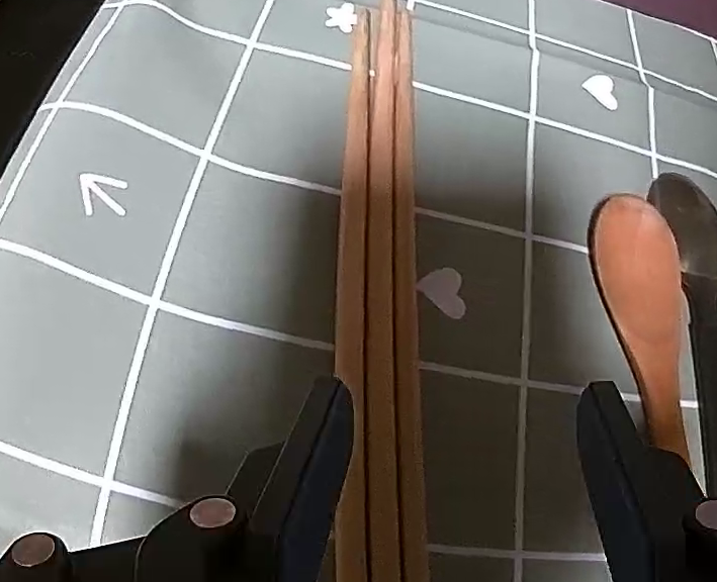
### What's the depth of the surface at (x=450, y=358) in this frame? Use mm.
Approximately 164 millimetres

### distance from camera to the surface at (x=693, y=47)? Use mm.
Approximately 245 millimetres

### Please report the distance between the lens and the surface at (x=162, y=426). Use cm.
Approximately 14.3 centimetres

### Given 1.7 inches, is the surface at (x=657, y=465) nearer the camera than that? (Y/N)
N

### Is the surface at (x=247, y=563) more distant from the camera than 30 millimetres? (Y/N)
Y

